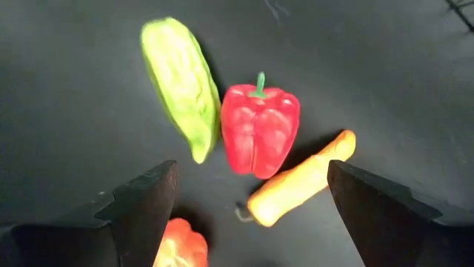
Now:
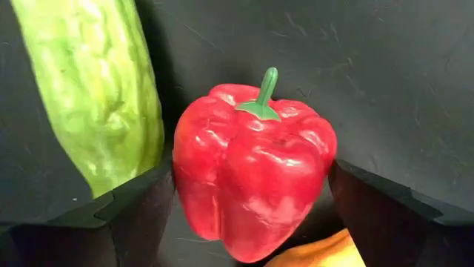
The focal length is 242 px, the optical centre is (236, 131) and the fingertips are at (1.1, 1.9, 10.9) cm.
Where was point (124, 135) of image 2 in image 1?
[205, 109]
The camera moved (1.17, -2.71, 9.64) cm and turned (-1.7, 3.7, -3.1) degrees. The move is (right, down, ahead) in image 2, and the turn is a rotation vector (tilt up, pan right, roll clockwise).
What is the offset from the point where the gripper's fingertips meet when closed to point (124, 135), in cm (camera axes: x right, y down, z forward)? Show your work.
Same point in image 1: (205, 109)
Lens distortion: small
Corrected for the turn = (205, 109) rotated by (1.7, -3.7, 3.1) degrees = (190, 99)
Parallax in x = 190 - 124 = 66 px
Pixels from centre = 190 - 236 = -46 px
Depth = (focal length * move right - pixels from centre * move ahead) / parallax = (242 * 1.17 - (-46) * 9.64) / 66 = (283.14 - (-443.44)) / 66 = 726.58 / 66 = 11.0 cm
Right of the camera = (x - centre x) * depth / focal length = (124 - 236) * 11.0 / 242 = -5.1 cm
Down from the camera = (y - centre y) * depth / focal length = (135 - 131) * 11.0 / 242 = 0.2 cm
Offset = (right, down, depth) - fingertips = (-5.1, 0.2, 11.0) - (1.1, 1.9, 10.9) = (-6.2, -1.7, 0.1) cm
Is that point where the fingertips would close? no
